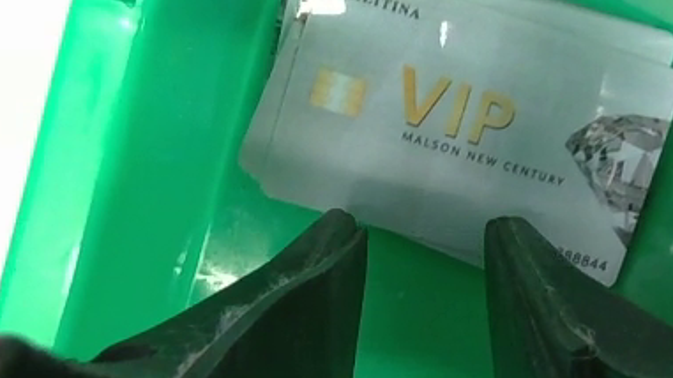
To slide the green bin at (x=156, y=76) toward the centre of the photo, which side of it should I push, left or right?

left

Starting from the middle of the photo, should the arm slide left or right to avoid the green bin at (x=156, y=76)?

right

